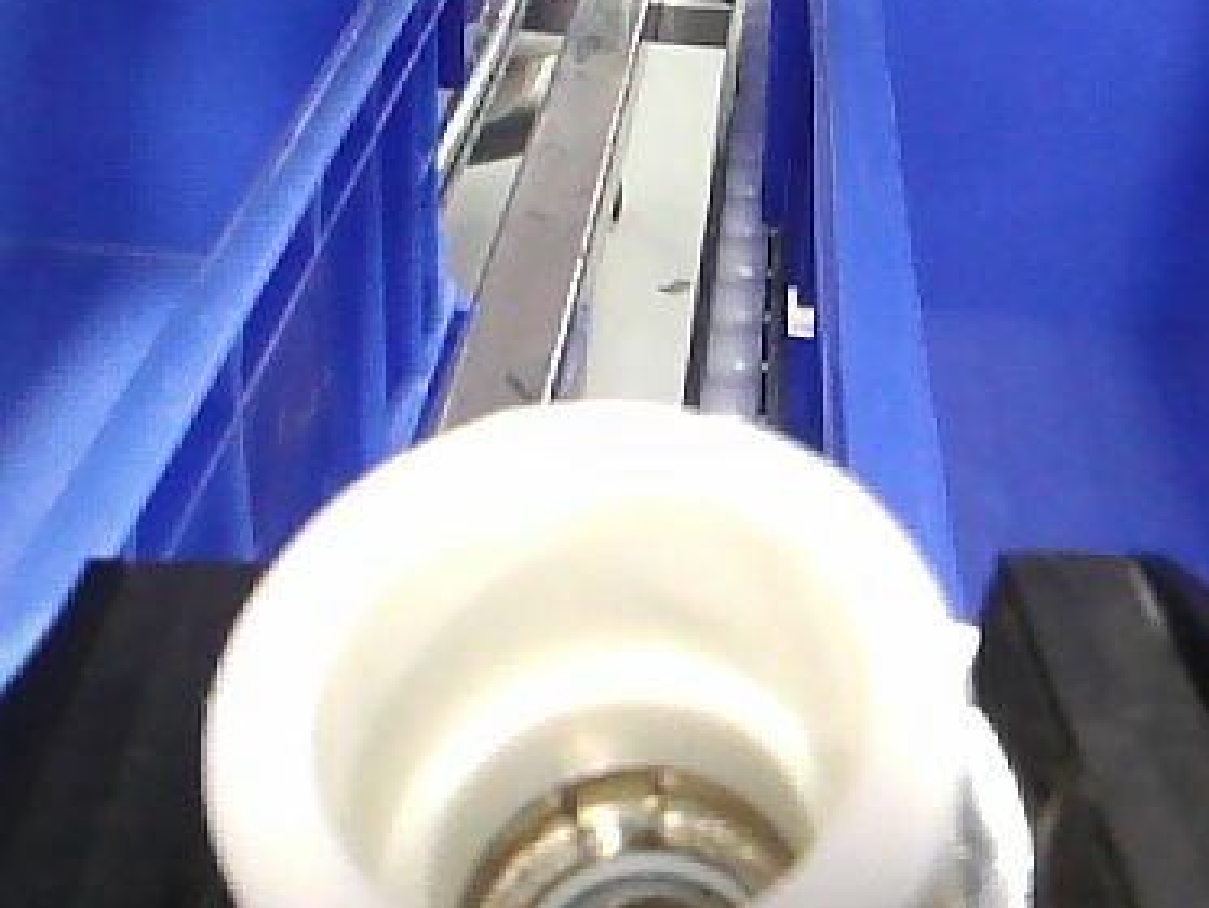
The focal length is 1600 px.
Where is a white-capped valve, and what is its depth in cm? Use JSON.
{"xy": [604, 731], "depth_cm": 10.8}
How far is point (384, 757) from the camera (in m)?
0.097
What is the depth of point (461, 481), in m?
0.106
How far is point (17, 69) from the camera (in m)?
0.611
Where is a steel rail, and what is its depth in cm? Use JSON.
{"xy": [572, 157], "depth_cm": 70.0}
